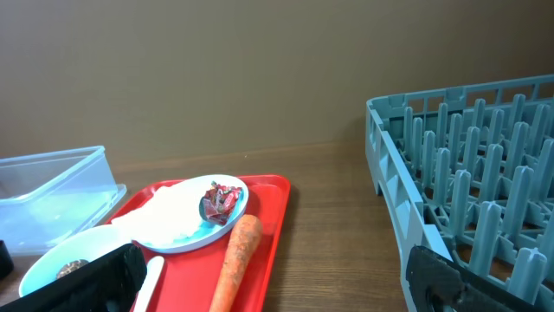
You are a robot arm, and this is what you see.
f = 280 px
As far as I can tell, the spot at pixel (343, 124) is 59.7 cm from the camera.
From where the picture was taken, the spot at pixel (111, 84) is about 63.6 cm away.
Comparing the spot at pixel (420, 100) and the spot at pixel (19, 181), the more distant object is the spot at pixel (19, 181).
Looking through the camera, the spot at pixel (291, 12) is about 51.5 cm away.
The photo places the spot at pixel (498, 248) at a depth of 27.3 cm.
In camera coordinates, the spot at pixel (360, 34) has a depth of 51.4 cm.
Straight-line distance, the spot at pixel (111, 84) to the spot at pixel (19, 181): 28.9 cm.
